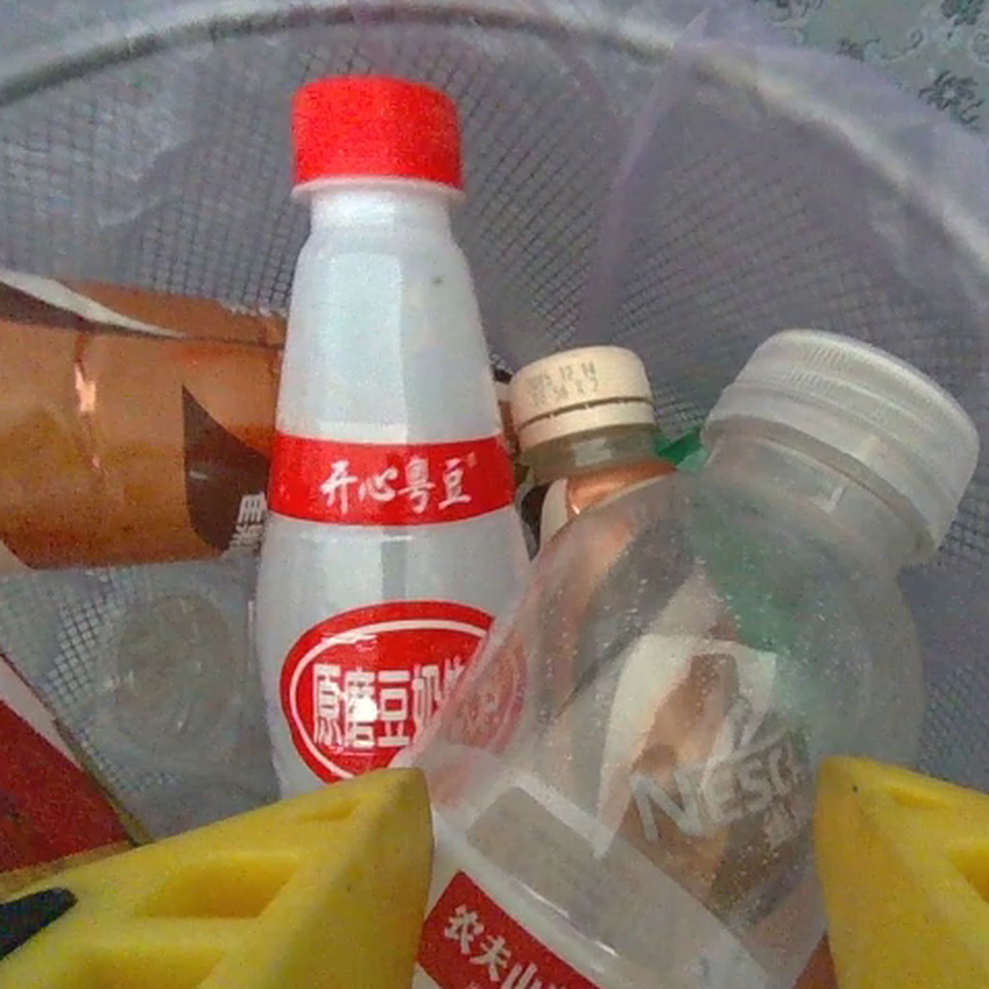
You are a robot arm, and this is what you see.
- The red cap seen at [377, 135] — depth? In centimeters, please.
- 13.4 centimeters, roughly.
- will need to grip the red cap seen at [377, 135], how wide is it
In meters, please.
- Around 0.017 meters across.
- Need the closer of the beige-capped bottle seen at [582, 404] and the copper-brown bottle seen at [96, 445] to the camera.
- The copper-brown bottle, it seems.
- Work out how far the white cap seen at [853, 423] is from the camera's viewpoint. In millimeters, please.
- It's about 131 millimeters away.
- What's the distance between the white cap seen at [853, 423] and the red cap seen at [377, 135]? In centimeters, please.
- Approximately 9.2 centimeters.
